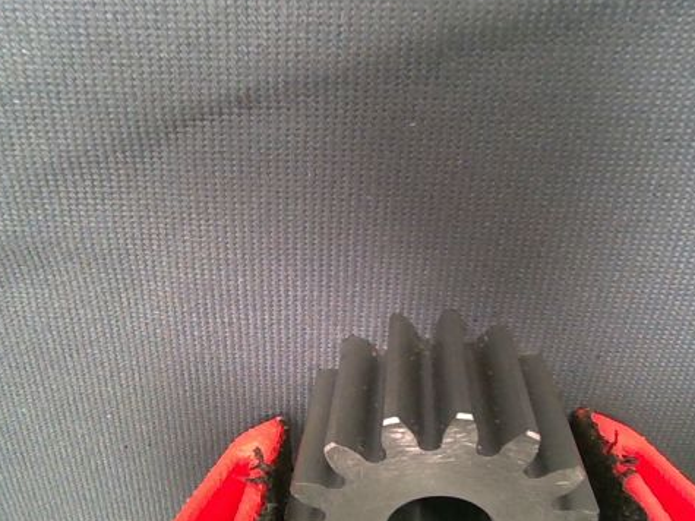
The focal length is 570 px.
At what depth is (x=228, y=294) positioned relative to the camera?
0.086m

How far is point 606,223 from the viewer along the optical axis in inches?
3.01

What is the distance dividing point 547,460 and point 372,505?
2.3cm

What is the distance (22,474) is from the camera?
0.346 ft

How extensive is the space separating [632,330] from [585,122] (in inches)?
1.33

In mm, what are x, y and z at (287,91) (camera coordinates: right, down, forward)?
(-7, -21, 72)

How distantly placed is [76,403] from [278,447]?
0.037 metres

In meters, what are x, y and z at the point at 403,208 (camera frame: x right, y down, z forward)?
(0.008, -0.007, 0.078)

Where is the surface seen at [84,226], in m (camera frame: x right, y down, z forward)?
(-0.037, -0.005, 0.082)

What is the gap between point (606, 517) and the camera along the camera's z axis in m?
0.080

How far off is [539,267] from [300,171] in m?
0.036

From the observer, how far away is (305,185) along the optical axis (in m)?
0.077

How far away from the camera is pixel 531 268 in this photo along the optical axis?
0.080m

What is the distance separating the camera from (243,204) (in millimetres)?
79

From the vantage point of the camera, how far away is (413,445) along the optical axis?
0.064 m

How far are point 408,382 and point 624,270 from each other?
0.036 m

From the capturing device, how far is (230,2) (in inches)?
2.69

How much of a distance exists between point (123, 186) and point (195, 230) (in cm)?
1.1

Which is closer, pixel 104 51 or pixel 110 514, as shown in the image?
pixel 104 51

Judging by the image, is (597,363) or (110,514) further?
(110,514)
